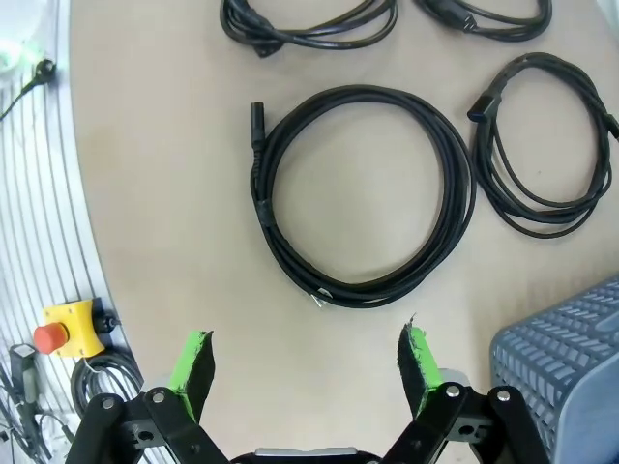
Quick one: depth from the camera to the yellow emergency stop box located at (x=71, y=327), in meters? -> Approximately 0.375 meters.
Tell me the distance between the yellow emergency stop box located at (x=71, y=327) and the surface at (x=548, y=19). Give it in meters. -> Approximately 0.657 meters.
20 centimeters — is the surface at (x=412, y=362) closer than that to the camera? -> Yes.
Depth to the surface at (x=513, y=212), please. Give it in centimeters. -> Approximately 25.3 centimeters.
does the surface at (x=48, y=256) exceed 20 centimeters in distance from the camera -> Yes.
